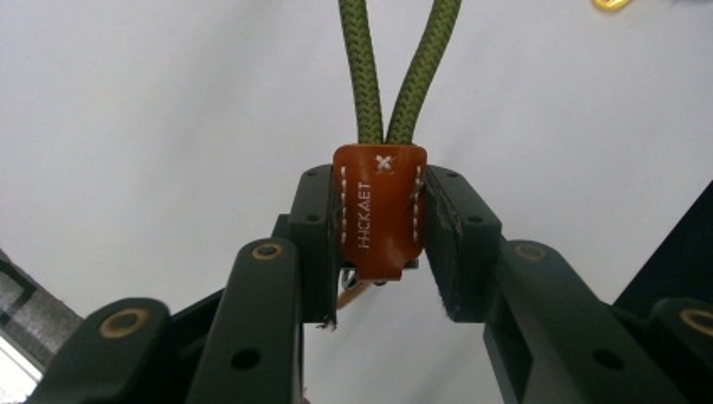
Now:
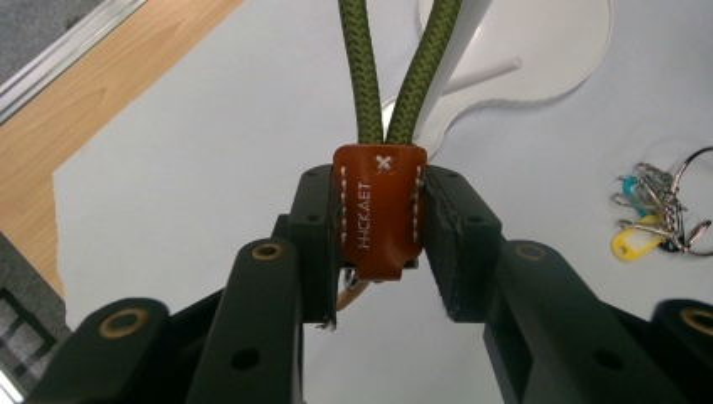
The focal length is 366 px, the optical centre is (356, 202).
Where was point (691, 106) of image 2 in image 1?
out of view
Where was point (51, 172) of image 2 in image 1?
out of view
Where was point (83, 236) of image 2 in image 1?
out of view
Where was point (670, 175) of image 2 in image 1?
out of view
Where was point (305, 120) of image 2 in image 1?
out of view
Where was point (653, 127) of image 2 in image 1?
out of view
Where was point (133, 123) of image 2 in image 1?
out of view
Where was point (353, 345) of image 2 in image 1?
[247, 150]
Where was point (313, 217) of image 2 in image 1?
on the gripper
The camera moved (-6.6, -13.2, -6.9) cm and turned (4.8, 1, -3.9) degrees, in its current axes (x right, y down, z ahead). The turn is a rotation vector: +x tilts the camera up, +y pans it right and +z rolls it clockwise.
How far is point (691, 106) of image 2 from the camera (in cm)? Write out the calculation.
In image 1: out of view, so can't triangulate
Depth ~ 31.7 cm
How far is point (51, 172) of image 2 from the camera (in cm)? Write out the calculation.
In image 1: out of view, so can't triangulate
Depth ~ 31.8 cm
